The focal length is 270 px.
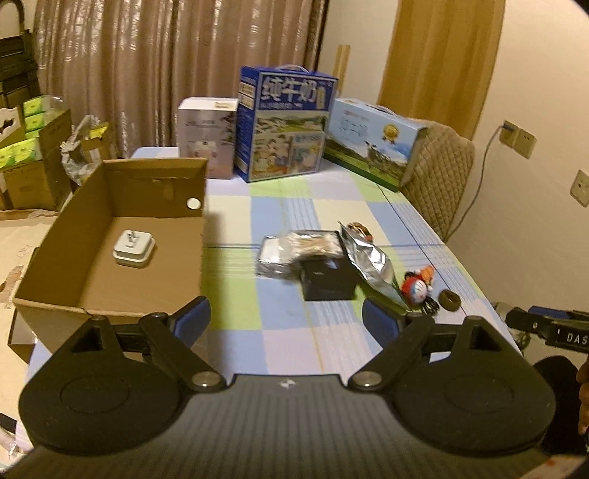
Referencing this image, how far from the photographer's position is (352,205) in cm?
66.5

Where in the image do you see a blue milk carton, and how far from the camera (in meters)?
[284, 125], 0.622 meters

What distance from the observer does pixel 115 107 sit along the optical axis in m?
1.340

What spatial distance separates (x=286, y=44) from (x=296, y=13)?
0.202 meters

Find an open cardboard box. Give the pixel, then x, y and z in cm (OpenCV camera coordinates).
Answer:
(92, 258), at (-33.3, 4.3, 38.3)

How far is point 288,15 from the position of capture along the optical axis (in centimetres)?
119.4

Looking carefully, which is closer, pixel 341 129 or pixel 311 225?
pixel 311 225

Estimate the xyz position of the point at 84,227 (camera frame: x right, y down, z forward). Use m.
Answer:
(-0.328, -0.010, 0.356)

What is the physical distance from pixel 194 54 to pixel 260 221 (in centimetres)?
132.3

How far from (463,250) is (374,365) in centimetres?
122.0

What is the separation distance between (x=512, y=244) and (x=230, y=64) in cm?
166.0

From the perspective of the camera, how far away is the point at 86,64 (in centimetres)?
109.0

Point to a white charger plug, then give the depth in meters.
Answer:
(133, 248), 0.396 meters

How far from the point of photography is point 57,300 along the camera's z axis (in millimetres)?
258

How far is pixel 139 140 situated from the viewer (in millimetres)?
1523

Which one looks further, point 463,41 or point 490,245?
point 490,245

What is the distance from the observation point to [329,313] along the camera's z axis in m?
0.399

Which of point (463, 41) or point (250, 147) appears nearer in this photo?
point (250, 147)

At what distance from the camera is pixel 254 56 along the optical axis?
133.5cm

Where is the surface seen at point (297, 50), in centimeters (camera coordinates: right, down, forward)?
(5.4, -102.3, 129.6)
